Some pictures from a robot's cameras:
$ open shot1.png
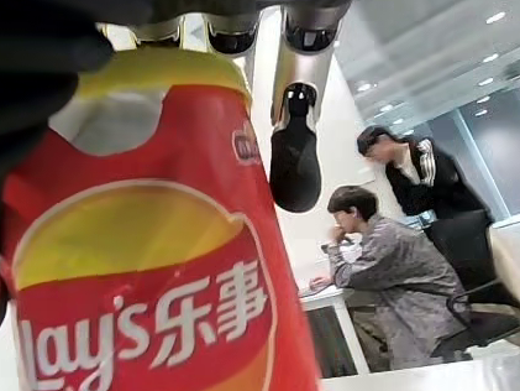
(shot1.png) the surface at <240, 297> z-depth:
8.3 cm
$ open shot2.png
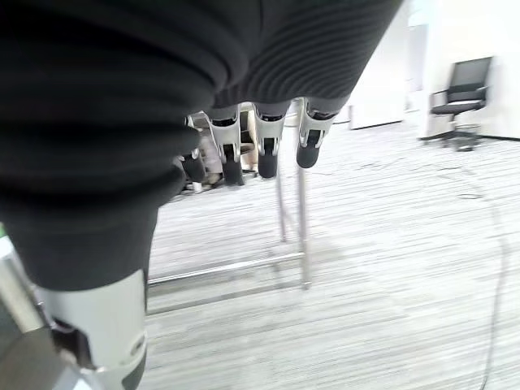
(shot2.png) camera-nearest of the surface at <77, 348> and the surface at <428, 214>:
the surface at <77, 348>
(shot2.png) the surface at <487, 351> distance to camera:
66.6 cm
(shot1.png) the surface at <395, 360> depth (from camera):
180.9 cm
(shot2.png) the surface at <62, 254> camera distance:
6.7 cm
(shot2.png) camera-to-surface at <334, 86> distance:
8.9 cm
